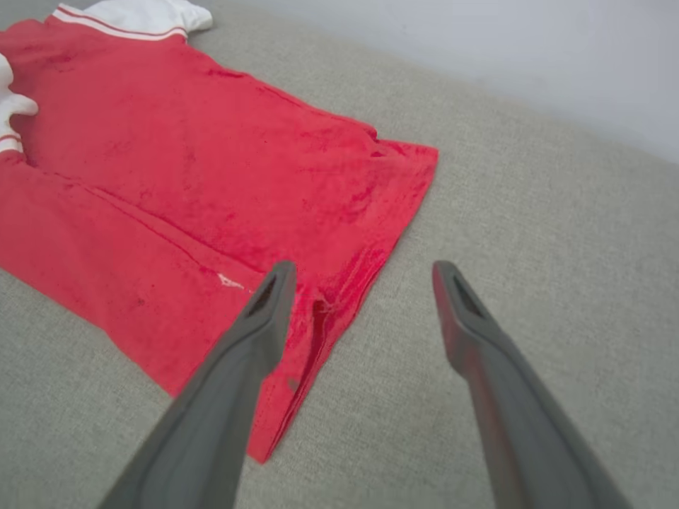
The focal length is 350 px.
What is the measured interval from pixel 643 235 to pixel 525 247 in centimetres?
10.9

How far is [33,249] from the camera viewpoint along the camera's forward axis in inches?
9.62

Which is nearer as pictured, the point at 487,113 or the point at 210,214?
the point at 210,214

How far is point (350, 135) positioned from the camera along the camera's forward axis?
27.4cm

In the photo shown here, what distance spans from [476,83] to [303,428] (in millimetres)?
486

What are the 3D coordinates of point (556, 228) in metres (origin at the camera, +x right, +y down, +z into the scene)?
(0.169, -0.020, 0.257)

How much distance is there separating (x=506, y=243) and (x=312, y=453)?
192 millimetres

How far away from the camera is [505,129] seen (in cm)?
30.7

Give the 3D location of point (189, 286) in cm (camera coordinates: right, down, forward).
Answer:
(-9.7, 2.0, 22.9)

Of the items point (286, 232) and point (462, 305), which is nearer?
point (462, 305)

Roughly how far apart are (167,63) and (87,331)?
25.4 centimetres

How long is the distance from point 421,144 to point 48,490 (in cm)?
34.4

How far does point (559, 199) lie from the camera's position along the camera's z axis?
0.885 ft

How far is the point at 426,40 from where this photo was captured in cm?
46.1

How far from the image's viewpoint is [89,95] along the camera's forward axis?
310 millimetres

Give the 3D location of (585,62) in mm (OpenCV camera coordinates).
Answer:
(296, -232, 388)

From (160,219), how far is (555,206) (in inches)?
11.90

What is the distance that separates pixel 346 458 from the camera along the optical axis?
7.70 inches

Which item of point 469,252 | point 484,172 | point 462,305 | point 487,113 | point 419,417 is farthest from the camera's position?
point 487,113

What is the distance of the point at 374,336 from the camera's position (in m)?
0.22

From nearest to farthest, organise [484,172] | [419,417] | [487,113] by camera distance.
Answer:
1. [419,417]
2. [484,172]
3. [487,113]

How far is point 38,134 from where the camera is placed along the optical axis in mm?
290
